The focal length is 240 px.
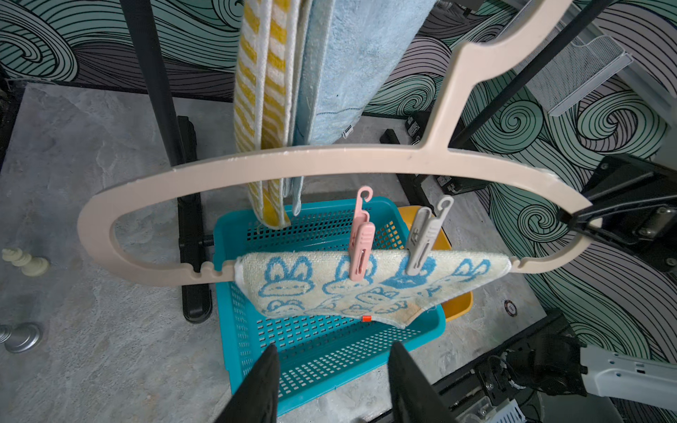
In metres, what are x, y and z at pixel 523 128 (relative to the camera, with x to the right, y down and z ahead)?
(0.590, -0.256, 0.737)

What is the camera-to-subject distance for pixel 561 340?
1.502 ft

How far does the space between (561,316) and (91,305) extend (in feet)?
3.558

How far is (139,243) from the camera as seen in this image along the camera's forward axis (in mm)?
392

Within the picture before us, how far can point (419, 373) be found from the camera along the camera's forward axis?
7.3 cm

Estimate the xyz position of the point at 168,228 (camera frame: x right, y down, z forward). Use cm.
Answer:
(-29.1, 2.1, 41.6)

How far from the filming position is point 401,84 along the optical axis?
0.803m

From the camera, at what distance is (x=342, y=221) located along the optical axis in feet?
1.605

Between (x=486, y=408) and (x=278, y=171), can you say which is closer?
(x=278, y=171)

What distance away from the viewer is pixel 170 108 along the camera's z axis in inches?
10.62

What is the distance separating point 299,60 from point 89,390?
448 mm

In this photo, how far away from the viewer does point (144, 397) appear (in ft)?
1.041

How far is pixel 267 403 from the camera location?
74 mm

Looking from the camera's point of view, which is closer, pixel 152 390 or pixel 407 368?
pixel 407 368

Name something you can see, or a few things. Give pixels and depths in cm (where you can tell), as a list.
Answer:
- hanger (330, 157)
- towel (301, 288): 21.0 cm

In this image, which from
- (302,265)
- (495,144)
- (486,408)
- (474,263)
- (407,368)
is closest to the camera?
(407,368)

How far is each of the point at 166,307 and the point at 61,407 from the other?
13.9 centimetres

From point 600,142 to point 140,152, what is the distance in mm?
1057
